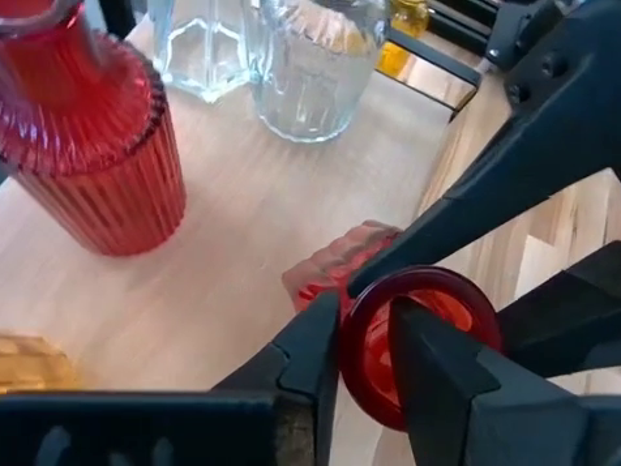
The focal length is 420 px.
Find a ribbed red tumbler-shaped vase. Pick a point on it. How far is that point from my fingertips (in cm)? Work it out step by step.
Where the fingertips would meet: at (372, 310), depth: about 11.0 cm
Ribbed red tumbler-shaped vase: at (64, 102), depth: about 11.8 cm
Forward = object depth - fingertip depth = 11.8 - 11.0 = 0.8 cm
Right of the fingertips: about -8.6 cm
Down from the fingertips: about -5.7 cm
Total distance = sqrt(forward^2 + right^2 + down^2) = sqrt(0.8^2 + (-8.6)^2 + (-5.7)^2) = 10.3 cm
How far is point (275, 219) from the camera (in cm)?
23.0
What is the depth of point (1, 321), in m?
0.185
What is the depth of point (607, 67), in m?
0.081
